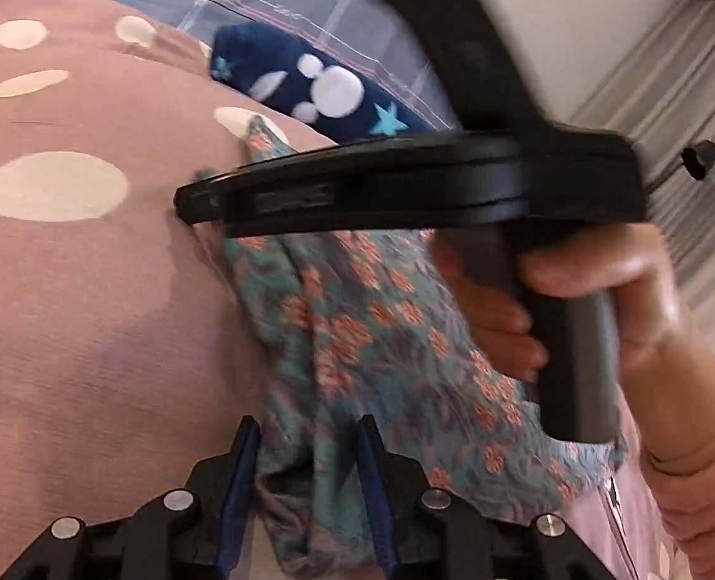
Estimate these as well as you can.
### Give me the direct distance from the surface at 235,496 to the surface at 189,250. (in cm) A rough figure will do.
Measured point to point, the surface at 235,496 and the surface at 189,250 are 10 cm apart.

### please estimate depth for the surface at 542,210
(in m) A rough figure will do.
The surface at 542,210 lies at roughly 0.08 m from the camera.

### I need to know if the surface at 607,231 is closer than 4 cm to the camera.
No.

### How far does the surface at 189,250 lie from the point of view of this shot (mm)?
The range from the camera to the surface at 189,250 is 146 mm.

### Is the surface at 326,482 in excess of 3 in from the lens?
Yes.

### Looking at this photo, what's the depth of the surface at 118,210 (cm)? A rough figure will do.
Relative to the camera, the surface at 118,210 sits at a depth of 14 cm.

